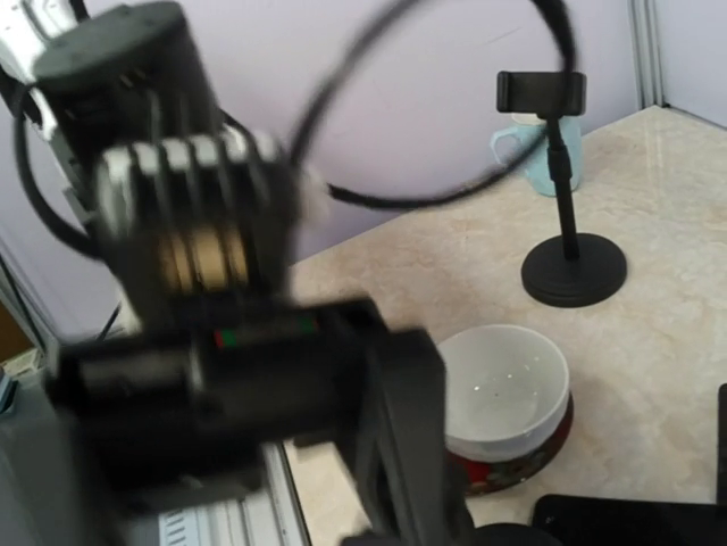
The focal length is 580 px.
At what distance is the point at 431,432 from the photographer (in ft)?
0.483

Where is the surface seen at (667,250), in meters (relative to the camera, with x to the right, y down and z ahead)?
(0.332, -0.024, 0.578)

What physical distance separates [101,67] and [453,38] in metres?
0.690

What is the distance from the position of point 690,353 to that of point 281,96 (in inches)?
22.25

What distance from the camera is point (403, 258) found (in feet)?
2.395

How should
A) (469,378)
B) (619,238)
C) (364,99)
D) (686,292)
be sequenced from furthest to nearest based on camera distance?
(364,99) > (619,238) > (686,292) > (469,378)

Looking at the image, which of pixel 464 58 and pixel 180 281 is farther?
pixel 464 58

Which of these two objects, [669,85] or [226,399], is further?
[669,85]

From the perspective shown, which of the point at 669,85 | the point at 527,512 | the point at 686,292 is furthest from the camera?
the point at 669,85

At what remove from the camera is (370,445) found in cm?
16.5

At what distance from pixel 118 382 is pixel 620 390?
426 mm

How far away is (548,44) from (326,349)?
2.612 feet

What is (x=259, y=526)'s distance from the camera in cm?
46.6

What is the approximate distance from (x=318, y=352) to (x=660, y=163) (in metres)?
0.715

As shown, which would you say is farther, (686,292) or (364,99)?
(364,99)

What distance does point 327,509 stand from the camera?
463 mm

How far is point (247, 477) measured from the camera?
0.178 m

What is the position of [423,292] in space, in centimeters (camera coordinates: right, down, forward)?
(7.5, 2.2, 66.0)

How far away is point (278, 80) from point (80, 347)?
2.080 ft

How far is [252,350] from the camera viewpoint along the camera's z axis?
15.8cm

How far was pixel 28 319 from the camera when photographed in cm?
76.1

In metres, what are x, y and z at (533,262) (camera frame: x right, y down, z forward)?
(0.191, -0.012, 0.617)

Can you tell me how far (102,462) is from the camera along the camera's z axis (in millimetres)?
160
